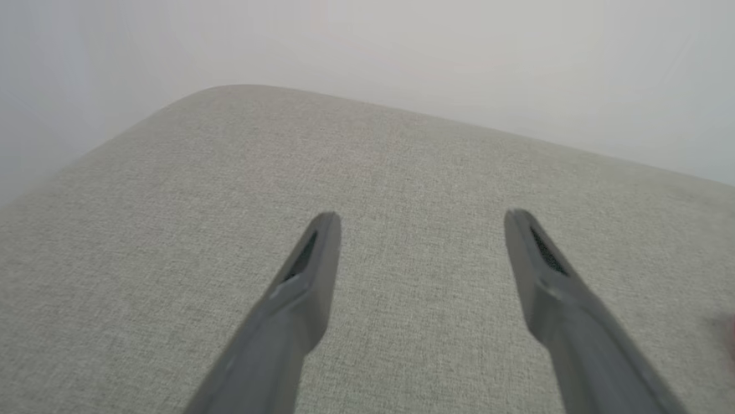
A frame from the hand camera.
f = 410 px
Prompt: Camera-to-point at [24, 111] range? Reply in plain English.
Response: About 72.3 centimetres from the camera.

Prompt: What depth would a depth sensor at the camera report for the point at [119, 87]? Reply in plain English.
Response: About 76.4 centimetres.

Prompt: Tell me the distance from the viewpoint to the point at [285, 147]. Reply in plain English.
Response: Roughly 38.9 centimetres.

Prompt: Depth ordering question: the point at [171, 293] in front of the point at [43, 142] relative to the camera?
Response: Yes.

